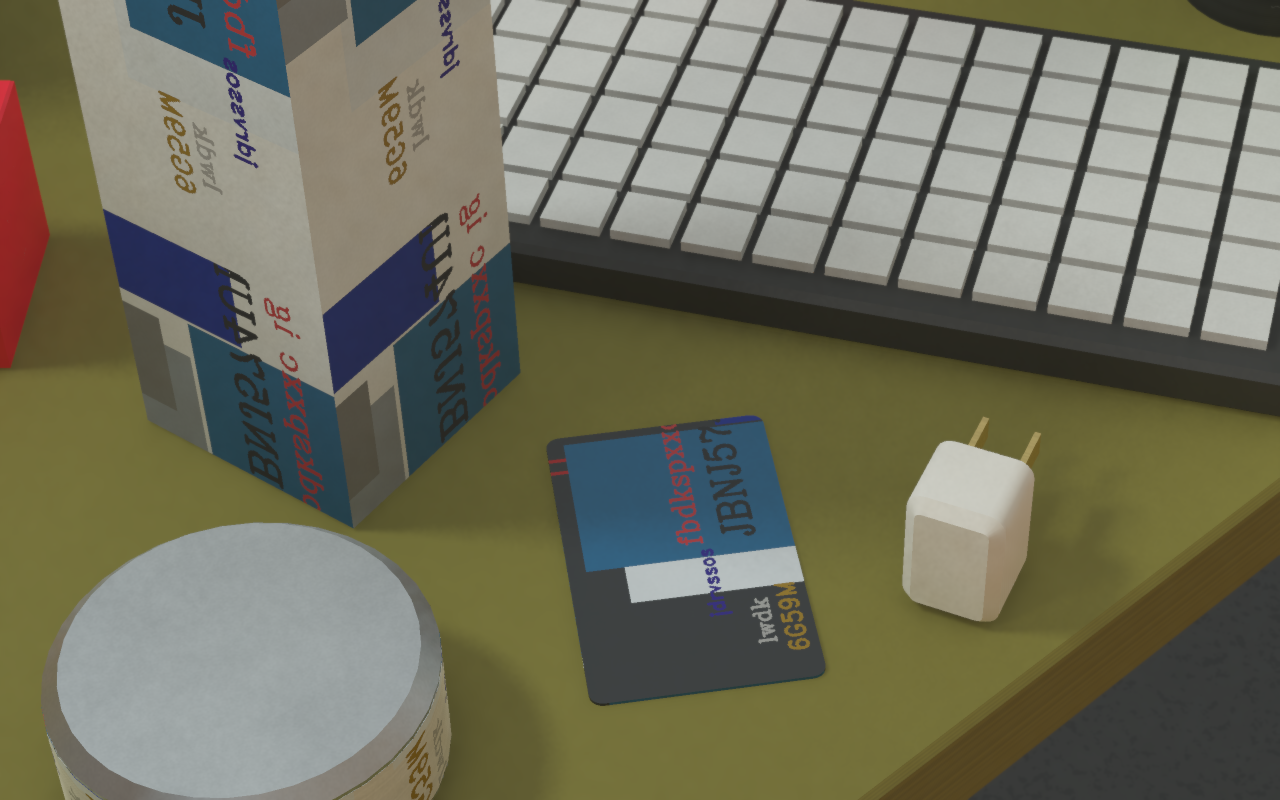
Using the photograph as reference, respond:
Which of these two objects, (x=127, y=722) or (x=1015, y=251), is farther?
(x=1015, y=251)

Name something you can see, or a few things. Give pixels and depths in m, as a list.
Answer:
- can (250, 674): 0.572 m
- keyboard (904, 183): 0.713 m

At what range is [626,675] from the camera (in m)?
0.614

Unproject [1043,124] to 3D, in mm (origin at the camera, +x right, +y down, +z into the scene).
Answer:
(108, -74, 729)

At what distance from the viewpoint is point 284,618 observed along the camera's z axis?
1.913 feet

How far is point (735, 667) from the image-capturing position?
2.016ft

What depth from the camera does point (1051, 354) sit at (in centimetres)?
67.5

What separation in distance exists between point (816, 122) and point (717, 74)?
0.034 m

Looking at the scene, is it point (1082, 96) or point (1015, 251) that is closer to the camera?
point (1015, 251)

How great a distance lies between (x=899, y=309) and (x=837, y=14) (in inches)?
4.82

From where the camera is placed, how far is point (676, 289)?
2.285 ft

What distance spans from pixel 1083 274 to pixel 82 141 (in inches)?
11.11

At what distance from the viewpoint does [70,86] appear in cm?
78.2

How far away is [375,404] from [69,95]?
196mm

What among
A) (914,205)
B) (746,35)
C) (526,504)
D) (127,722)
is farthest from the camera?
(746,35)

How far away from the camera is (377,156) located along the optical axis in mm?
596

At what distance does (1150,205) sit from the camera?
2.322 ft

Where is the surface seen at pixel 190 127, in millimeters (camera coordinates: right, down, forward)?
(-97, -59, 590)
